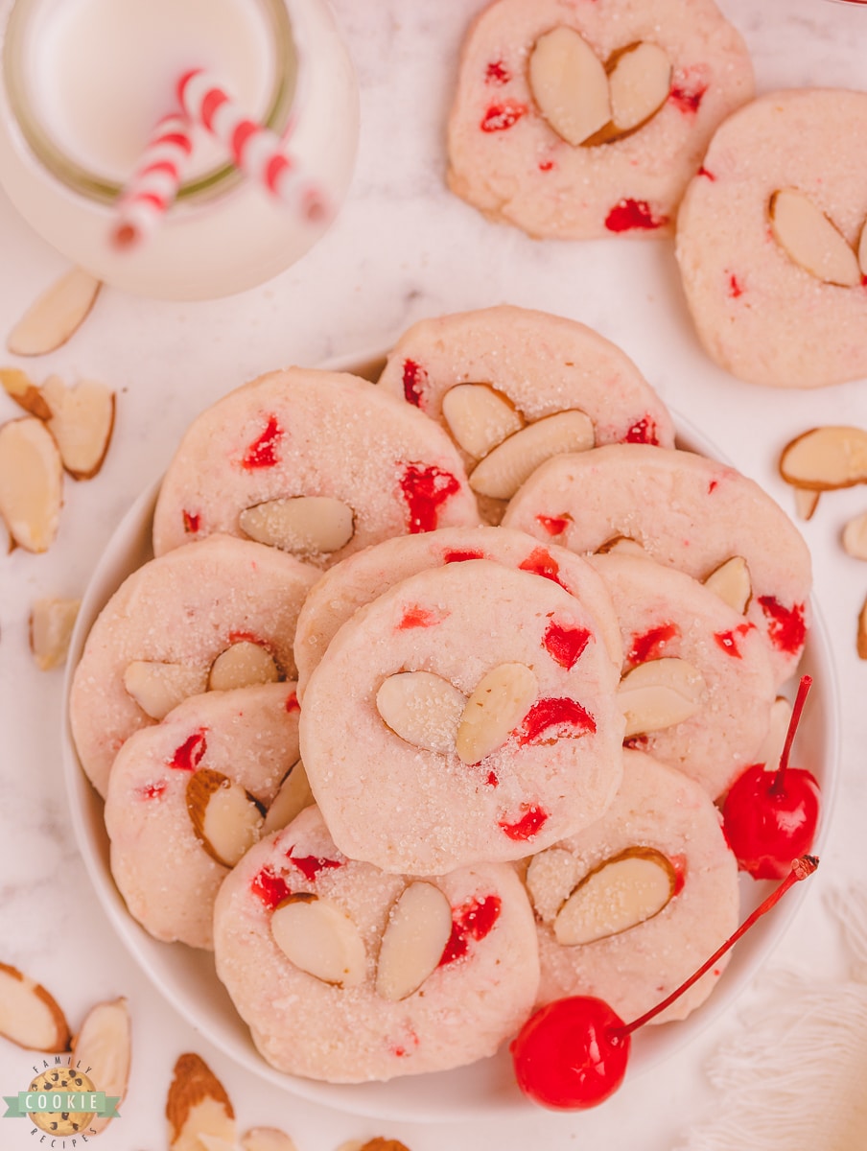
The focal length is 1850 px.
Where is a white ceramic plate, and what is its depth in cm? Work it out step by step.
Location: (482, 1075)
Endpoints: (85, 862), (787, 920)
Apparent size = √((787 − 85)² + (920 − 862)²) = 704 px
True size ≈ 13.3 cm
Depth = focal length × true size ÷ apparent size = 1850 × 13.3 ÷ 704 = 35.0 cm
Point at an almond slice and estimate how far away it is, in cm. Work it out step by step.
Location: (106, 1051)
Endpoints: (103, 1129), (108, 1000)
Apparent size = √((108 − 103)² + (1129 − 1000)²) = 129 px
True size ≈ 2.6 cm
Depth = focal length × true size ÷ apparent size = 1850 × 2.6 ÷ 129 = 37.3 cm
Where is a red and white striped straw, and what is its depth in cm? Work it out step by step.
Location: (250, 144)
Endpoints: (182, 76), (323, 218)
Apparent size = √((323 − 182)² + (218 − 76)²) = 200 px
True size ≈ 3.1 cm
Depth = focal length × true size ÷ apparent size = 1850 × 3.1 ÷ 200 = 28.7 cm
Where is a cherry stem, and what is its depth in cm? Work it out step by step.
Location: (760, 910)
Endpoints: (625, 1035), (811, 856)
Apparent size = √((811 − 625)² + (1035 − 856)²) = 258 px
True size ≈ 4.6 cm
Depth = focal length × true size ÷ apparent size = 1850 × 4.6 ÷ 258 = 33.0 cm
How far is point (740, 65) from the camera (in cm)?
37.3
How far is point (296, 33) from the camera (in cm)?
31.4
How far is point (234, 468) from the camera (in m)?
0.341
